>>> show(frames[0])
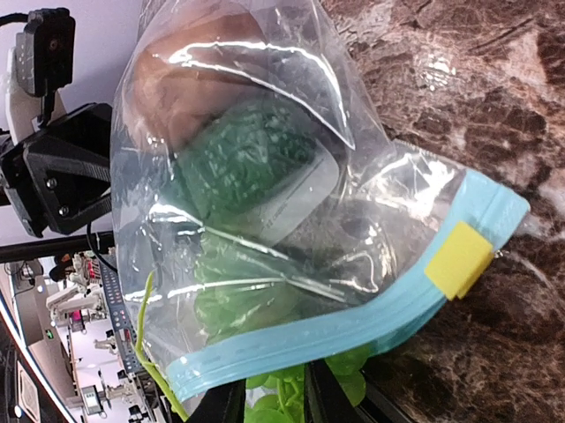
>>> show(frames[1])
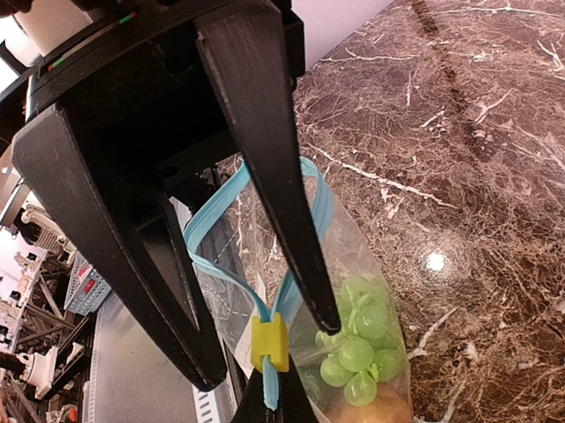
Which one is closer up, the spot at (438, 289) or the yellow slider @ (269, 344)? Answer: yellow slider @ (269, 344)
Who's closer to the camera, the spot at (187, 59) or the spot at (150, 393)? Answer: spot at (187, 59)
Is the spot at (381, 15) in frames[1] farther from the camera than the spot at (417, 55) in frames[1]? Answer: Yep.
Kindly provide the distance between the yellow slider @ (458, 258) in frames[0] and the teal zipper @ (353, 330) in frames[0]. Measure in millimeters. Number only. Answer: 35
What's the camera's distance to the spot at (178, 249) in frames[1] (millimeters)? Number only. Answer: 92
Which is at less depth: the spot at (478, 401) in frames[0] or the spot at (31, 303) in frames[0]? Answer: spot at (478, 401) in frames[0]
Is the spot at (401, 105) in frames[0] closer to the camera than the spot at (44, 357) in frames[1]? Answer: Yep.
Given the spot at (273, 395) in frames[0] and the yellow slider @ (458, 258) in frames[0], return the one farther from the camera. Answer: spot at (273, 395) in frames[0]
